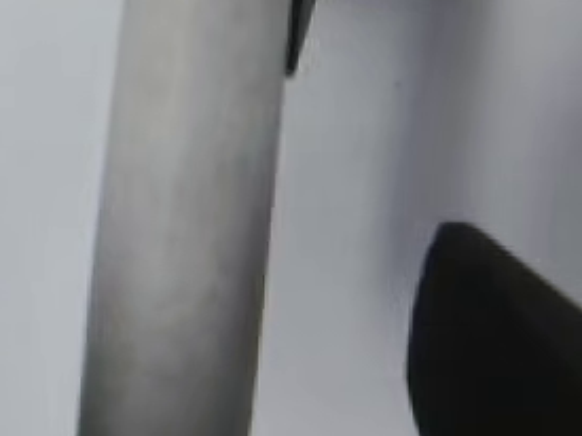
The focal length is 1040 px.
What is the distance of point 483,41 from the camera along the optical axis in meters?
0.241

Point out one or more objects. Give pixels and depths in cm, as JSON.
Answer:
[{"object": "knife", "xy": [193, 56], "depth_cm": 9.9}]

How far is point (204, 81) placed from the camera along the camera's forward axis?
0.329ft

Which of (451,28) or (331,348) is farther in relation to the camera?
(331,348)

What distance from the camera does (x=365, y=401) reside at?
277 mm

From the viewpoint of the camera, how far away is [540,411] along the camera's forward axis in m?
0.095

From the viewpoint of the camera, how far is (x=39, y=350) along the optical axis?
0.916ft

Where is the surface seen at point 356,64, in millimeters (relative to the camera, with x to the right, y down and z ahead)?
(15, -36, 245)

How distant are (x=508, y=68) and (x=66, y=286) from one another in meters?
0.123

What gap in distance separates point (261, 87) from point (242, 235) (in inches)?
0.62

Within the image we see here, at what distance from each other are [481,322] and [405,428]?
0.179 meters

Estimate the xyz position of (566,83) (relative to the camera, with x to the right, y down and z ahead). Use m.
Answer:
(0.061, -0.031, 0.243)

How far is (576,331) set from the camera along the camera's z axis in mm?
100

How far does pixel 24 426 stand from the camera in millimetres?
288

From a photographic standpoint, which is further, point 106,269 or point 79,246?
point 79,246

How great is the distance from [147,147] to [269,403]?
7.31 inches

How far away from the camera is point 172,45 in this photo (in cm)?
9.9
